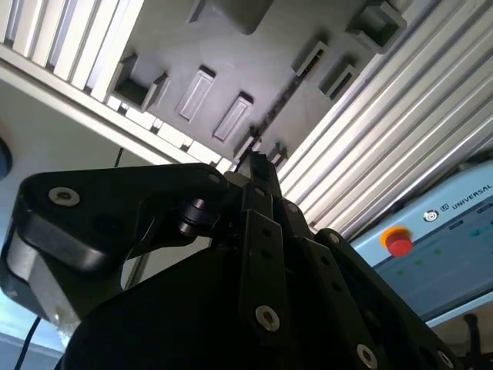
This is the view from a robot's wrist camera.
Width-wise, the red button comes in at 3 cm.
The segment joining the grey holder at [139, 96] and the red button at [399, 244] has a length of 34 cm.
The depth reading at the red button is 37 cm.
